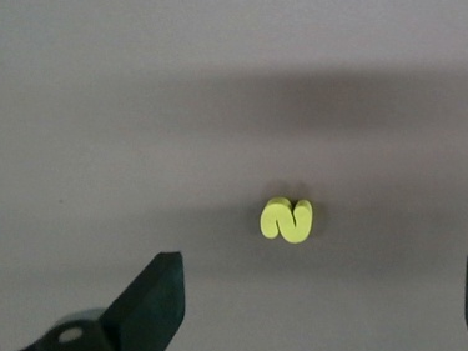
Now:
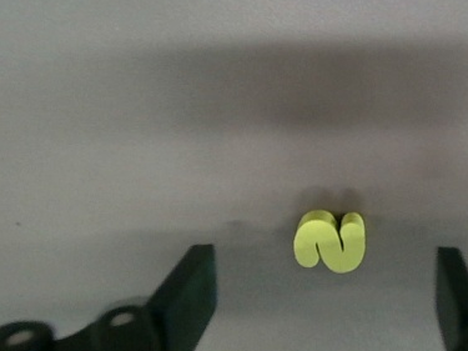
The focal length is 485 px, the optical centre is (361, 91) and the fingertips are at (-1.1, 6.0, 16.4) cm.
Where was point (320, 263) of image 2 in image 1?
[279, 235]
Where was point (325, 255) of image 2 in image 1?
[283, 229]
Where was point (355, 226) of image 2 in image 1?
[304, 208]
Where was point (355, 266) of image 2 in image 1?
[304, 238]
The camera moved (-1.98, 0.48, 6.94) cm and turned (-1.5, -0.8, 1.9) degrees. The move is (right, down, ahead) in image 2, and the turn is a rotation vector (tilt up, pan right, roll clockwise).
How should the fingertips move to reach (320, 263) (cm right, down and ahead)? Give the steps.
Match in image 1: (279, 235)
Lens distortion: small
Without the rotation = (279, 235) rotated by (1.5, 0.8, -1.9) degrees = (291, 223)
Shift in y = 223 - 263 = -40 px
Pixels from centre = 223 - 91 = 132 px
Depth = (focal length × move down - pixels from centre × move ahead) / shift = (485 × 0.48 - 132 × 6.94) / (-40) = (232.8 - 916.08) / (-40) = -683.28 / (-40) = 17.1 cm
Right of the camera = (x - centre x) × depth / focal length = (320 - 361) × 17.1 / 485 = -1.4 cm
Down from the camera = (y - centre y) × depth / focal length = (263 - 91) × 17.1 / 485 = 6.1 cm
From the fingertips = (right, down, depth) - fingertips = (-1.4, 6.1, 17.1) - (-1.1, 6.0, 16.4) = (-0.3, 0.1, 0.7) cm
Between the fingers? maybe
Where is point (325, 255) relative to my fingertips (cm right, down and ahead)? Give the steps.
Match in image 1: (283, 229)
Lens distortion: small
Without the rotation = (283, 229) rotated by (1.5, 0.8, -1.9) degrees = (295, 217)
Shift in y = 217 - 255 = -38 px
Pixels from centre = 217 - 91 = 126 px
Depth = (focal length × move down - pixels from centre × move ahead) / shift = (485 × 0.48 - 126 × 6.94) / (-38) = (232.8 - 874.44) / (-38) = -641.64 / (-38) = 16.9 cm
Right of the camera = (x - centre x) × depth / focal length = (325 - 361) × 16.9 / 485 = -1.3 cm
Down from the camera = (y - centre y) × depth / focal length = (255 - 91) × 16.9 / 485 = 5.7 cm
From the fingertips = (right, down, depth) - fingertips = (-1.3, 5.7, 16.9) - (-1.1, 6.0, 16.4) = (-0.2, -0.3, 0.5) cm
Between the fingers? maybe
